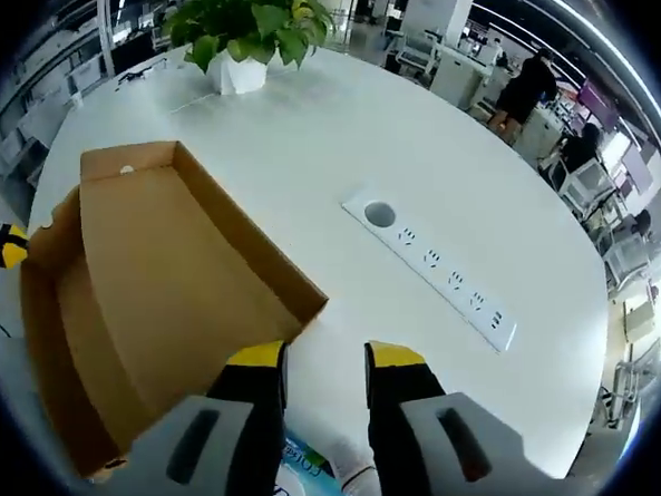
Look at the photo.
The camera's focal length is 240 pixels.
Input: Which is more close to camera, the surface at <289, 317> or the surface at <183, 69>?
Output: The surface at <289, 317>
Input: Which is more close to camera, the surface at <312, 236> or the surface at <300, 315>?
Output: The surface at <300, 315>
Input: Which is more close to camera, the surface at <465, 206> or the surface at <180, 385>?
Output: The surface at <180, 385>
